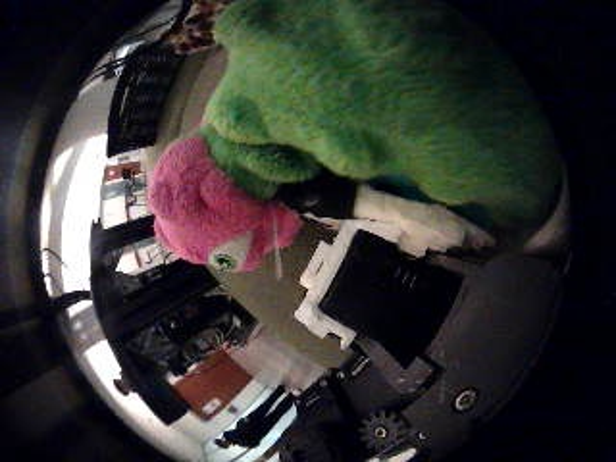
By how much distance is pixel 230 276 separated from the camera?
0.167 m

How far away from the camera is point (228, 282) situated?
0.583 feet

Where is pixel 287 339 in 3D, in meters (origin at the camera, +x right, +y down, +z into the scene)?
(-0.022, 0.136, 0.148)

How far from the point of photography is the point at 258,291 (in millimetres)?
142

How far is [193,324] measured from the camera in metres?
0.334

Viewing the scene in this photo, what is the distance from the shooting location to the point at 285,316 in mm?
132

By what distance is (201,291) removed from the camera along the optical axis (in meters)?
0.262

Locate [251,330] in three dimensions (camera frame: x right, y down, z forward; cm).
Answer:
(-20.1, 38.0, 44.8)

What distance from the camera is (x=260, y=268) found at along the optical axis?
0.128 metres

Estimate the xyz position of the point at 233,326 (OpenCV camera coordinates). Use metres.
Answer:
(-0.309, 0.427, 0.511)

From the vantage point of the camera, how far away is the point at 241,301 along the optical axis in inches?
7.00

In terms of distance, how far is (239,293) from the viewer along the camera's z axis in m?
0.170
